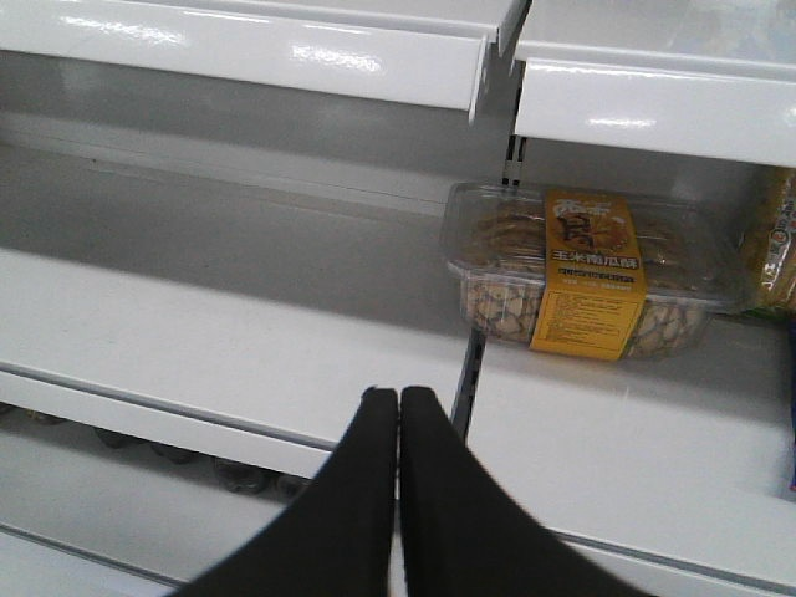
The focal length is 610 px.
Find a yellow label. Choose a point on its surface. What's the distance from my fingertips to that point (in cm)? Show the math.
Where the fingertips would meet: at (399, 429), depth ≈ 12.0 cm
Yellow label: at (591, 274), depth ≈ 46.9 cm
Forward = object depth - fingertip depth = 46.9 - 12.0 = 34.9 cm
Right of the fingertips ≈ 14.6 cm
Down from the fingertips ≈ -3.2 cm
Total distance = √(forward² + right² + down²) = √(34.9² + 14.6² + (-3.2)²) = 38.0 cm
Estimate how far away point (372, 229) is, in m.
0.692
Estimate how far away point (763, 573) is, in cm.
37.2
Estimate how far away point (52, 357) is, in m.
0.519
